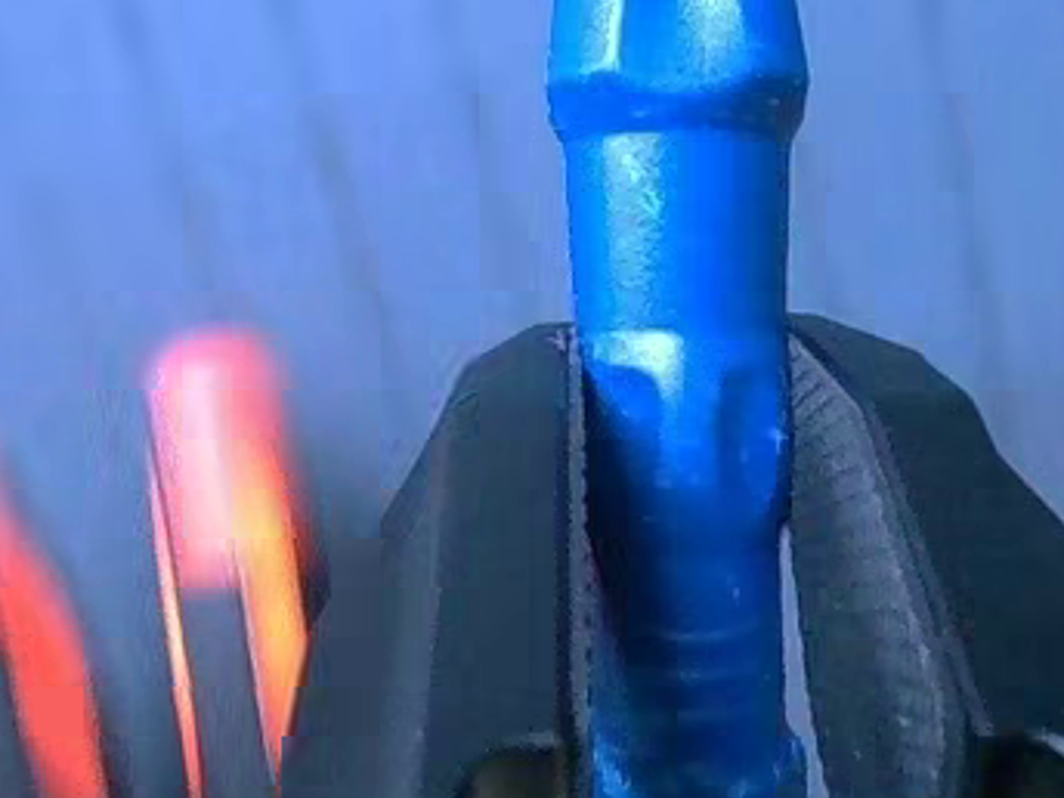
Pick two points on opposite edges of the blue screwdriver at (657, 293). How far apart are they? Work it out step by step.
True span ≈ 1.6 cm
Edges: (573, 293), (784, 293)
Span in pixels = 784 − 573 = 211 px
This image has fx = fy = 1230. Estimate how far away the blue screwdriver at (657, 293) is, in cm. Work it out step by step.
Distance = focal length × true span / span in pixels = 1230 × 1.6 / 211 = 9.3 cm
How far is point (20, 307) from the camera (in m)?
0.212
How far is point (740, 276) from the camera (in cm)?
9.1
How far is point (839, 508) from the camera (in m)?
0.081
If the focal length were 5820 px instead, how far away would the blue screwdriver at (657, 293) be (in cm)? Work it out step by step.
Distance = focal length × true span / span in pixels = 5820 × 1.6 / 211 = 44.1 cm
